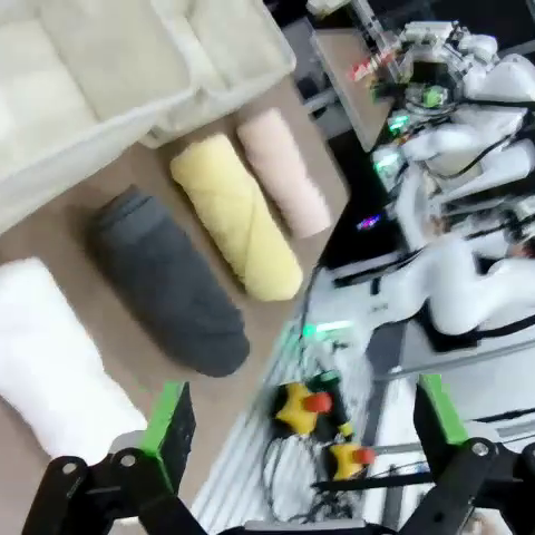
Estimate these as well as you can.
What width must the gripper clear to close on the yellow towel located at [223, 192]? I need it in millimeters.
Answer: The yellow towel located at [223, 192] is approximately 76 millimeters in width.
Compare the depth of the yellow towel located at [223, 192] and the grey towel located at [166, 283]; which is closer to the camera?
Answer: Between the yellow towel located at [223, 192] and the grey towel located at [166, 283], the one more in the foreground is the grey towel.
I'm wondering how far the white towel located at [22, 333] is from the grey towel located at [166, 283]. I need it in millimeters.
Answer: The direct distance between the grey towel located at [166, 283] and the white towel located at [22, 333] works out to 153 millimeters.
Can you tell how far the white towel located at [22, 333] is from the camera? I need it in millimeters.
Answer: In this image, the depth of the white towel located at [22, 333] is roughly 208 millimeters.
